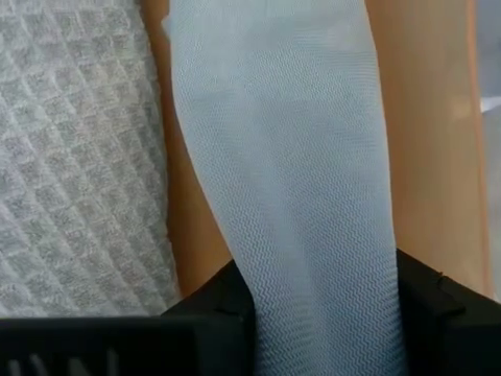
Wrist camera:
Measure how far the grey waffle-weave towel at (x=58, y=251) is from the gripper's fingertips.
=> It's 7.3 centimetres.
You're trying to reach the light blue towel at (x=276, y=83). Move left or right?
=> Left!
